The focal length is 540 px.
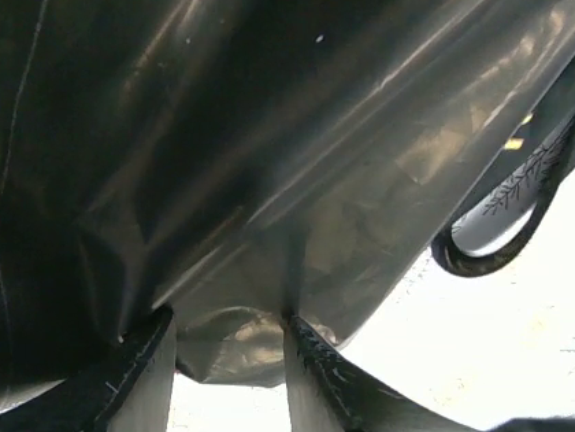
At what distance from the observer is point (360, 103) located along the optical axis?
0.461 ft

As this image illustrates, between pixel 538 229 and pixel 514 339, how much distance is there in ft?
0.156

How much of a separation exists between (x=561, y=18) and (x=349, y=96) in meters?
0.084

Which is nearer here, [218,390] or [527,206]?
[218,390]

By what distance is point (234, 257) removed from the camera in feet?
0.479

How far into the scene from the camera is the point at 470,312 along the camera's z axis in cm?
20.7

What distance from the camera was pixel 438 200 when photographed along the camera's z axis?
6.77 inches

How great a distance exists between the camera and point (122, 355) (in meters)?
0.104

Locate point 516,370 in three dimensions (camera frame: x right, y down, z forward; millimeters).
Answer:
(97, 66, 232)

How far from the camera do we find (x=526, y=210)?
204 millimetres

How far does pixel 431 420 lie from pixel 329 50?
0.296ft

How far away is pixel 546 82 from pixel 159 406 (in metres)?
0.155

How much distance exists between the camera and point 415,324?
0.640 feet

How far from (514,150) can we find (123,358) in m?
0.155

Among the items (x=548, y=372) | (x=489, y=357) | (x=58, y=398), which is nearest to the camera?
(x=58, y=398)

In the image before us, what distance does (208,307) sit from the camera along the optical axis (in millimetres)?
150

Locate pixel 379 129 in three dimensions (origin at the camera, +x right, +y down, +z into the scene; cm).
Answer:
(2.5, -2.4, 15.5)

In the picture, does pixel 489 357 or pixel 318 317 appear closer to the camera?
pixel 318 317

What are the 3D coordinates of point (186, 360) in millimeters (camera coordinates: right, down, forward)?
(-30, 42, 152)

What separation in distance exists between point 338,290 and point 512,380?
113 mm

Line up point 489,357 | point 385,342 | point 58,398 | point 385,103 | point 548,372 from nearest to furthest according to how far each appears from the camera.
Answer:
point 58,398 < point 385,103 < point 385,342 < point 489,357 < point 548,372

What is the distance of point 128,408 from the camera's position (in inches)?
3.25

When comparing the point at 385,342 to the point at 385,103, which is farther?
the point at 385,342
